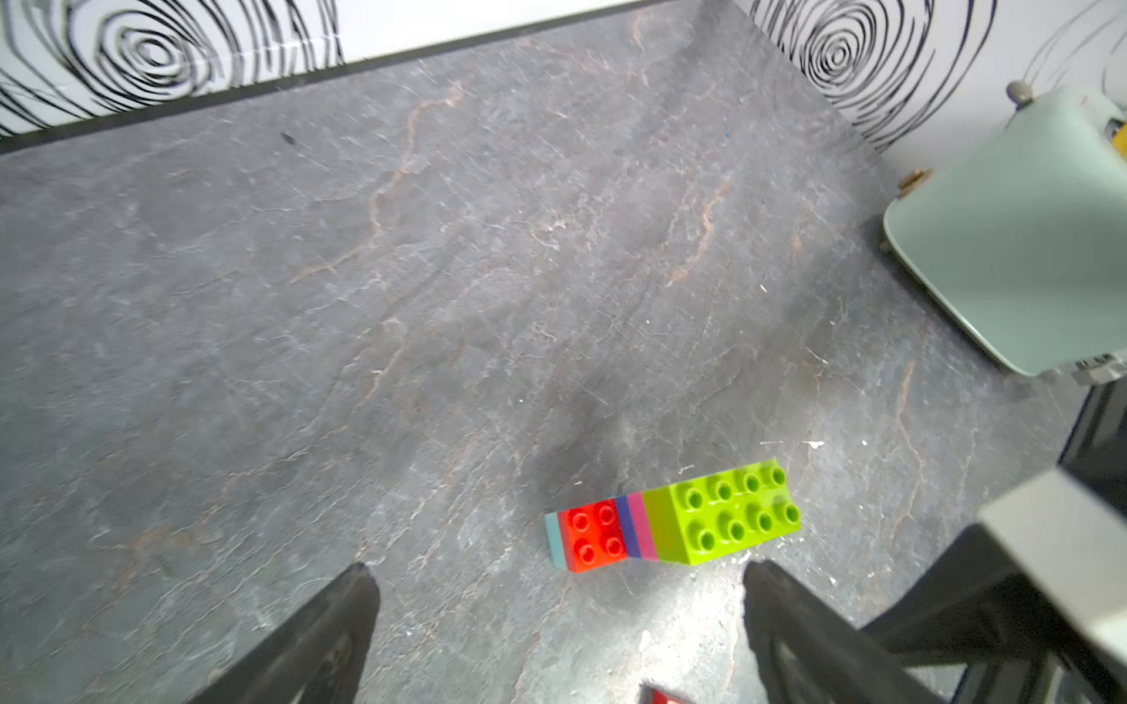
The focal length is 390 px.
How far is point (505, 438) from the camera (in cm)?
29.2
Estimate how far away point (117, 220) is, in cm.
28.0
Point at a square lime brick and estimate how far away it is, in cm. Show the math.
Pixel: (725, 511)
Edges: (652, 532), (789, 497)
Apparent size = sqrt((789 - 652)**2 + (532 - 497)**2) = 141 px
Real size ~ 6.8 cm
Distance from the camera = focal length * real size / apparent size = 390 * 6.8 / 141 = 18.8 cm
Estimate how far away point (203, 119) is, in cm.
32.4
